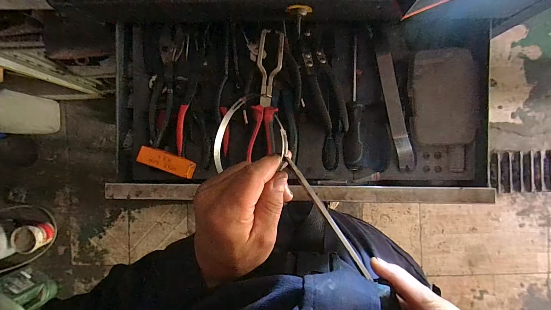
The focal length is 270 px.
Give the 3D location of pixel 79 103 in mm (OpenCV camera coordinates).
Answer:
(-1010, -266, 1404)

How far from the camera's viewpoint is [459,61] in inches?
16.43

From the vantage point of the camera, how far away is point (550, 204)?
4.402 feet

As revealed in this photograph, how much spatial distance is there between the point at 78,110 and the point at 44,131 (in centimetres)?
18.4

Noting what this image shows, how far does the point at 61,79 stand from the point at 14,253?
90.9 centimetres

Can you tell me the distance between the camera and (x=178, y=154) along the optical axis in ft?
1.402

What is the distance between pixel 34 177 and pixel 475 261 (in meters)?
2.277

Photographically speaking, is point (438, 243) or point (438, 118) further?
point (438, 243)

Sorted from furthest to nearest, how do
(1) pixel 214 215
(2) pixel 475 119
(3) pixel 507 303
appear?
(3) pixel 507 303, (2) pixel 475 119, (1) pixel 214 215

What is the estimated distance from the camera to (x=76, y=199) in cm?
146.5

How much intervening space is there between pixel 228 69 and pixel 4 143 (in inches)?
64.15

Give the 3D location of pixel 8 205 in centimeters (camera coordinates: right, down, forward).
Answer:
(-134.2, 25.5, 136.6)

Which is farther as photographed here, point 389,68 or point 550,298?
point 550,298

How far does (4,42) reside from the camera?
2.615ft

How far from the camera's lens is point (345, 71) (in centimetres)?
44.3

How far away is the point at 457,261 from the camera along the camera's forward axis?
53.51 inches

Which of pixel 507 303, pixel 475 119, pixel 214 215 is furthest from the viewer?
pixel 507 303

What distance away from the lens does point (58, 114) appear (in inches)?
52.89

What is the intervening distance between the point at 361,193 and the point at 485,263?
4.613 ft

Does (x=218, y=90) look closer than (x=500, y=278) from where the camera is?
Yes

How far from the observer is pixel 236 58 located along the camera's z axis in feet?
1.435

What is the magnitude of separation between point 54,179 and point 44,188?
6.2 cm

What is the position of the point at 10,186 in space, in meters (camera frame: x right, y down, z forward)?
(-1.371, 0.161, 1.410)
